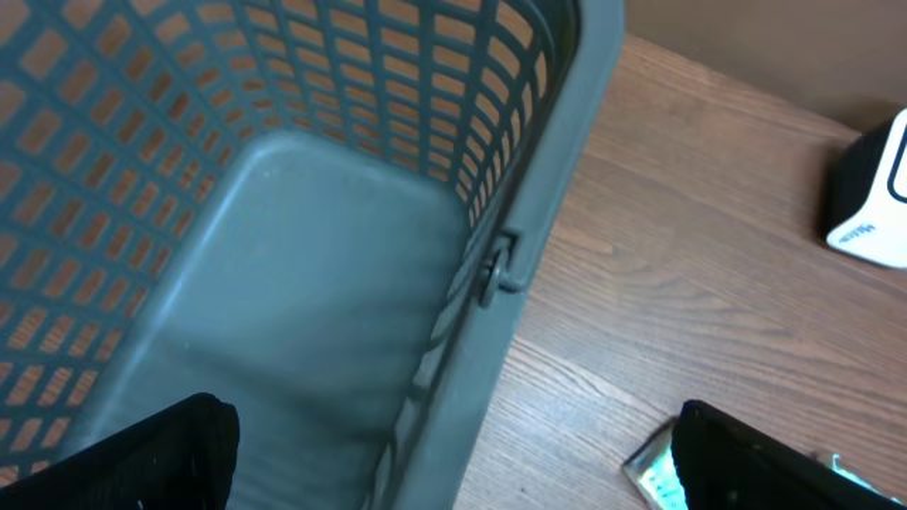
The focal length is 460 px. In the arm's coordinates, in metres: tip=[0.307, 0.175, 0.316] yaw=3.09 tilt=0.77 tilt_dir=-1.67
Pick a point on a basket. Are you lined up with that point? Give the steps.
Basket: pixel (288, 162)
Where the gripper would land if it went straight down: (443, 414)
Offset right in the image ≈ -0.144 m
Offset up in the image ≈ 0.221 m
Image right, in the arm's axes = (cos(yaw), sin(yaw)) = (cos(3.09), sin(3.09)) = (-0.999, 0.052)
Image up, in the arm's axes = (-sin(yaw), cos(yaw)) = (-0.052, -0.999)
Move = offset right × image right + offset up × image up = -0.144 × (-0.999, 0.052) + 0.221 × (-0.052, -0.999) = (0.132, -0.228) m
New position = tip + move = (0.307, 0.175) + (0.132, -0.228) = (0.439, -0.053) m
Distance to move = √(0.132² + (-0.228)²) = 0.263 m
Lined up (within 0.02 m)? 0.263 ≥ 0.02, so no
